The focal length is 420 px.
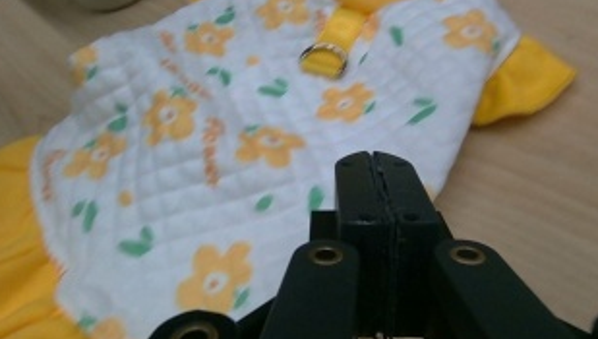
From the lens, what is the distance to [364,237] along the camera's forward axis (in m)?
0.08

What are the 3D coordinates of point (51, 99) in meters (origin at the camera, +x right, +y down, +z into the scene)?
(-0.149, -0.043, 0.267)

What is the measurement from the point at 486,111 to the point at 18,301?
0.675 feet

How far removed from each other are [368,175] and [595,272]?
104 millimetres

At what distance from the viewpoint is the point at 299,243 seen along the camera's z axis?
155mm

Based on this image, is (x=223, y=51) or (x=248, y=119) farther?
(x=223, y=51)

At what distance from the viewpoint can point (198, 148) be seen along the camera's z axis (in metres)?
0.18

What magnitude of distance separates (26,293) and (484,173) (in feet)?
0.62

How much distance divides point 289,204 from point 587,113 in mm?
140

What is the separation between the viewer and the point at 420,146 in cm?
16.6

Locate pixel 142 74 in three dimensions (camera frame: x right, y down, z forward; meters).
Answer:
(-0.075, -0.046, 0.209)

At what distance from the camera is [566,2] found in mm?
225

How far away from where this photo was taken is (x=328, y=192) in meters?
0.16

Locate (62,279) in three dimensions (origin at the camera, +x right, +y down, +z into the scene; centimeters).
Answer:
(-9.1, 4.3, 17.2)

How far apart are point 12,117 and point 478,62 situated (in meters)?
0.26

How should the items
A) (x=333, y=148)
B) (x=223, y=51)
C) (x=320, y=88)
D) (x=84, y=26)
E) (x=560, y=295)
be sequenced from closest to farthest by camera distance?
(x=560, y=295)
(x=333, y=148)
(x=320, y=88)
(x=223, y=51)
(x=84, y=26)

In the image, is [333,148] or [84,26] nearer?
[333,148]

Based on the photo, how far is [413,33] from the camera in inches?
7.90

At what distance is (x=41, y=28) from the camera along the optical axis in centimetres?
32.5

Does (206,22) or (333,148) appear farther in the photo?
(206,22)

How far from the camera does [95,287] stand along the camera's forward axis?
16.6 cm

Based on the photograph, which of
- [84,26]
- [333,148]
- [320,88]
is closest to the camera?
[333,148]
